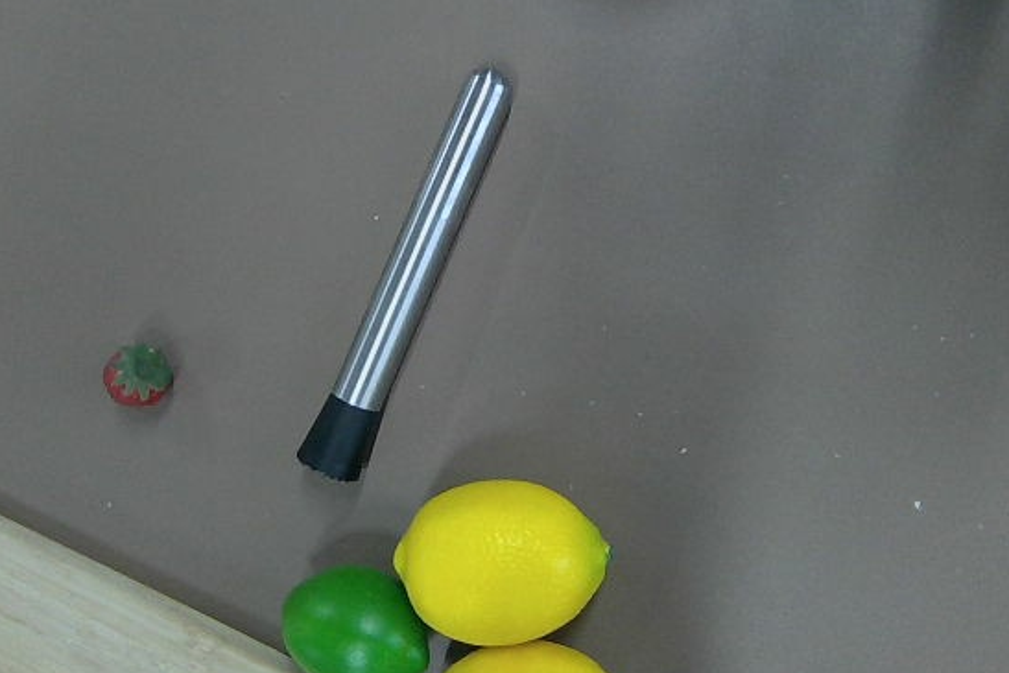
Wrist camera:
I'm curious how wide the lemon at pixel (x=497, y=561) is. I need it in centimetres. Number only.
7.5
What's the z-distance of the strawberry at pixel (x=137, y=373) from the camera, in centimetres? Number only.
42.8
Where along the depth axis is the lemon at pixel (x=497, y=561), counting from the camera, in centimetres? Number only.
34.3
